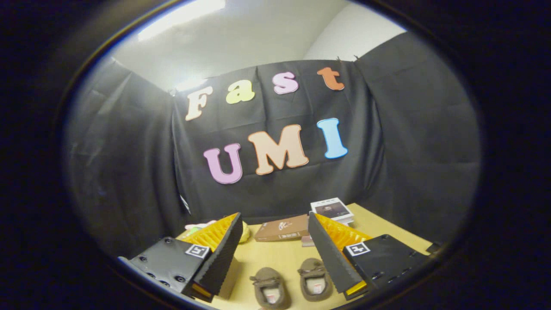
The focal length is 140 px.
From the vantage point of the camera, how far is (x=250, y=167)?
0.935 m

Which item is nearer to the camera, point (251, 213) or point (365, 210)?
point (365, 210)

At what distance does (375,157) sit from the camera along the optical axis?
84.9cm

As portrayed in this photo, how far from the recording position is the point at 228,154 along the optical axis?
3.081 feet

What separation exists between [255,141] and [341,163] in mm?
614

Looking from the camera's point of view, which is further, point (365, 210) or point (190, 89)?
point (190, 89)

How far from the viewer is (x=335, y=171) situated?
0.903 metres

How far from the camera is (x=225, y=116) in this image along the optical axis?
949 mm

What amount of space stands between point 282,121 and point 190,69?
1.129 m

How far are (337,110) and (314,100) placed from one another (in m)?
0.194

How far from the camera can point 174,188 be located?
888 mm

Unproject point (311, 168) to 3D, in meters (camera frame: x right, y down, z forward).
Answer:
(0.210, 0.060, 0.918)

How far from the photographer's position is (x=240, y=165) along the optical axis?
3.068 feet

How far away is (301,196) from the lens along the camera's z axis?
2.989ft

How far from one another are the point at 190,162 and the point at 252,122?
23.23 inches

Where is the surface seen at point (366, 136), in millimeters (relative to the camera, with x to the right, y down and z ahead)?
(618, -198, 852)

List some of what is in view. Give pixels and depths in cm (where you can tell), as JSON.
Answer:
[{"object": "flat brown cardboard storage box", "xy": [281, 229], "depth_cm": 57.2}, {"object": "black cloth wall", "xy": [409, 150]}, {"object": "light wooden table", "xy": [280, 258], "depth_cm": 41.8}]
